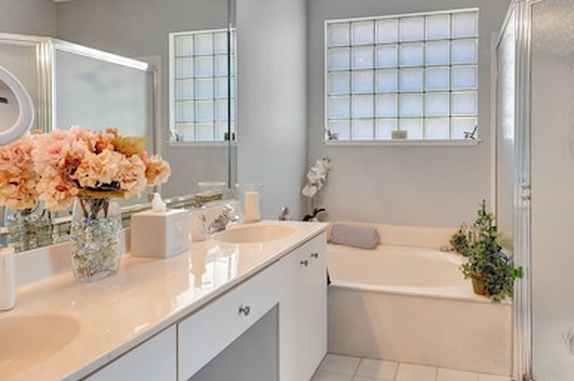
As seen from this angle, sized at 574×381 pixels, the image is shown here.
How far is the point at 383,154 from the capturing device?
10.1 feet

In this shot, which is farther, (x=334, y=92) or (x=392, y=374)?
(x=334, y=92)

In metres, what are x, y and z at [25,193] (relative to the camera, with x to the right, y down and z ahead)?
(-0.64, 0.00, 1.13)

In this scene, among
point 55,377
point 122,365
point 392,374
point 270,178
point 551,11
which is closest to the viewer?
point 55,377

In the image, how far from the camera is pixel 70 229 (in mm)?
1320

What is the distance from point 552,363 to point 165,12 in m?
2.37

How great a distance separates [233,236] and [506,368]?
156 cm

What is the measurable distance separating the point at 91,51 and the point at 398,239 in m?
2.38

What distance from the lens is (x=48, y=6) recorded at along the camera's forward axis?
4.13 ft

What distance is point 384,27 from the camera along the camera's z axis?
3.06 m

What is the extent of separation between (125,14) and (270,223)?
3.73 feet

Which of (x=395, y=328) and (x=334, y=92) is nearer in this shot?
(x=395, y=328)

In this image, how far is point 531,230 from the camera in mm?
1880

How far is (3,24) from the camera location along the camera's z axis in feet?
3.77

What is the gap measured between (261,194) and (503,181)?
1.54 m

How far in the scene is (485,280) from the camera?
2.05 meters

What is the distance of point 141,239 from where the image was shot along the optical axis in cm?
152

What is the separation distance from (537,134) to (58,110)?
1.96 meters

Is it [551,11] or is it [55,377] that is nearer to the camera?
[55,377]

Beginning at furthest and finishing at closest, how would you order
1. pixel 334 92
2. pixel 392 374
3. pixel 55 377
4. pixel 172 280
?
pixel 334 92
pixel 392 374
pixel 172 280
pixel 55 377

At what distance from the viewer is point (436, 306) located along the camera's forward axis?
2142 mm

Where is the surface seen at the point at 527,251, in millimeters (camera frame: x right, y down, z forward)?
(1219, 309, 1910)

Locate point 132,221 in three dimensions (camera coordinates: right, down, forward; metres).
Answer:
(-0.52, 0.10, 1.52)
